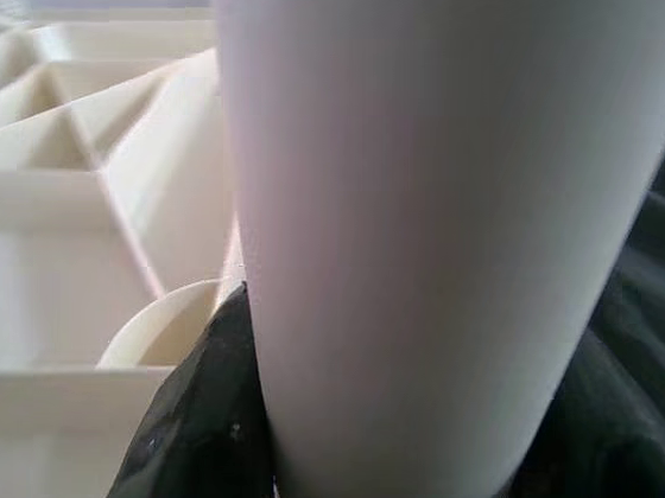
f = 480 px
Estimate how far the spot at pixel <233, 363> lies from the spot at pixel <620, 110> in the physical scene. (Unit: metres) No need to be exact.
0.05 metres.
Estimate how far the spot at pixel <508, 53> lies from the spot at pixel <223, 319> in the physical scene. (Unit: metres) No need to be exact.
0.05 metres.
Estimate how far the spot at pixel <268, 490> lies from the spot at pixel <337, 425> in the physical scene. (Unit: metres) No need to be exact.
0.02 metres.
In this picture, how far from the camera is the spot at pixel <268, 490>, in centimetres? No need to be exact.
7 centimetres.
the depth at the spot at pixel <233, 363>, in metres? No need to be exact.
0.06 metres.
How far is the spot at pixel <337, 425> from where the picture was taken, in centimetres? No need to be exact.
5 centimetres.
